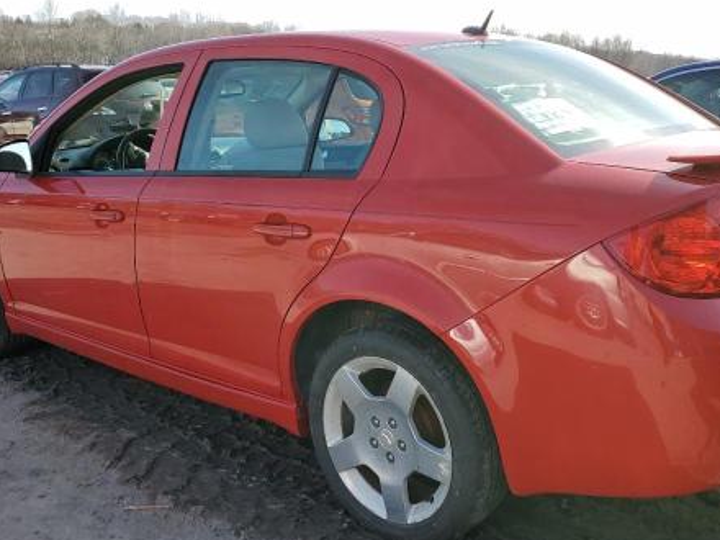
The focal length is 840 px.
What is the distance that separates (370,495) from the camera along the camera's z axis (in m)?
2.89

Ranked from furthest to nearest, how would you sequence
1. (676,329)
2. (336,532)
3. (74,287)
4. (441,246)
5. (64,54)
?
1. (64,54)
2. (74,287)
3. (336,532)
4. (441,246)
5. (676,329)

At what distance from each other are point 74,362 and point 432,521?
8.93 feet

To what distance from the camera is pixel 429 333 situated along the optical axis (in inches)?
102

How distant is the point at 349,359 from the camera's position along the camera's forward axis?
2.77m

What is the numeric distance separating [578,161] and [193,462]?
2.02 metres

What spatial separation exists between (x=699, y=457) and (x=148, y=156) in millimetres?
2463

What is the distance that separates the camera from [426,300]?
8.13 ft

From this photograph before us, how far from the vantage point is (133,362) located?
3705 millimetres

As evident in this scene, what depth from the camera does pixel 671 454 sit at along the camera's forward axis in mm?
2147

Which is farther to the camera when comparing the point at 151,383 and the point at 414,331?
the point at 151,383

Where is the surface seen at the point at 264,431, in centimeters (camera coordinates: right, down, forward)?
(-42, 71, 374)

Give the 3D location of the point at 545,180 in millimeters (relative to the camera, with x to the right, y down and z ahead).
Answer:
(519, -249, 2327)

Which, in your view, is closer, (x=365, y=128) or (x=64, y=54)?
(x=365, y=128)

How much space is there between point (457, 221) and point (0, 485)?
216cm

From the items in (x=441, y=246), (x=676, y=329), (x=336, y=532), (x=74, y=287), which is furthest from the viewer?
(x=74, y=287)

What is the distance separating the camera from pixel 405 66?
277 cm

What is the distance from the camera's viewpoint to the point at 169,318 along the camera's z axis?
341 centimetres

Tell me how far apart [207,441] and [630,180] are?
2211 millimetres

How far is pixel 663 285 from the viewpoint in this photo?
2.11 m

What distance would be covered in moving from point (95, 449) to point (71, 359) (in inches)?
49.7

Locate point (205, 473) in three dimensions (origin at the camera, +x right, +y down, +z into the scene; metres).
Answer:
(-0.61, 0.81, 3.38)
